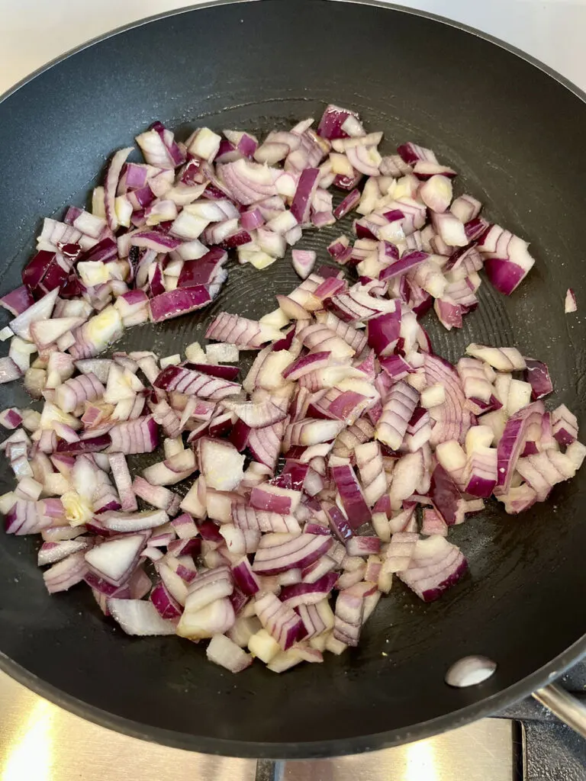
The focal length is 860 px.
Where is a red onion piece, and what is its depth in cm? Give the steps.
Location: (433, 567)
Opposite edges: (413, 590), (454, 545)
Apparent size = √((454 − 413)² + (590 − 545)²) = 61 px
True size ≈ 2.5 cm
Depth = focal length × true size ÷ apparent size = 860 × 2.5 ÷ 61 = 35.2 cm
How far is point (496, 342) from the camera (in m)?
0.398
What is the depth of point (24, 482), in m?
0.365
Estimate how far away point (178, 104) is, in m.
0.429
